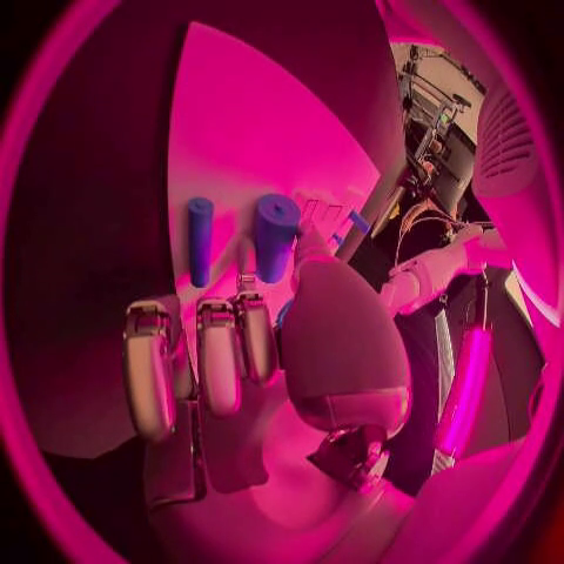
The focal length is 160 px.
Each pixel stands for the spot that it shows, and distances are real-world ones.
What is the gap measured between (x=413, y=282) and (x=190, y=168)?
48.3 centimetres

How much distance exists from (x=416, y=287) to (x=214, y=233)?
466 mm

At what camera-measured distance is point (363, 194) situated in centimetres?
27.4

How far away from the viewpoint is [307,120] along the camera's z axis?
0.307ft

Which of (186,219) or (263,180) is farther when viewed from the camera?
(263,180)

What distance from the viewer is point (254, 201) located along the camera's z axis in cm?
11.2

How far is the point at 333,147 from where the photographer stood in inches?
5.15

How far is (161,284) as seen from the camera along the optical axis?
0.097 metres

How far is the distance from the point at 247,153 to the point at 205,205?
3.7 cm

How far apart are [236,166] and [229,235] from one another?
0.043 m

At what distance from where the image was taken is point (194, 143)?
0.198ft

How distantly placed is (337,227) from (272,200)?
0.194 m

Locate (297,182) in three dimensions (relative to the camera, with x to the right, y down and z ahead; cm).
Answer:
(1.7, -7.0, 13.1)

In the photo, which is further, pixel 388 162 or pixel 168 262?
pixel 388 162

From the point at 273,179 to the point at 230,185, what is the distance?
0.035 meters

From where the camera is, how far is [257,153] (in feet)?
0.290

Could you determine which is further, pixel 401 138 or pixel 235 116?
pixel 401 138

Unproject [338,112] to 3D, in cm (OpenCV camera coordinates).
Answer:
(5.4, -12.0, 10.5)

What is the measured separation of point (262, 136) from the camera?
83mm

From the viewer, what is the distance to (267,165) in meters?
0.099

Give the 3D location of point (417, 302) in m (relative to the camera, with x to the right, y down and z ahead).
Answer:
(0.363, 0.047, 0.319)

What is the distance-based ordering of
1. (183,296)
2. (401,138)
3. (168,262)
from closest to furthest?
(168,262) < (183,296) < (401,138)

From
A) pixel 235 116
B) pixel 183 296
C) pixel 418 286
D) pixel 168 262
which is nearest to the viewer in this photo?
pixel 235 116
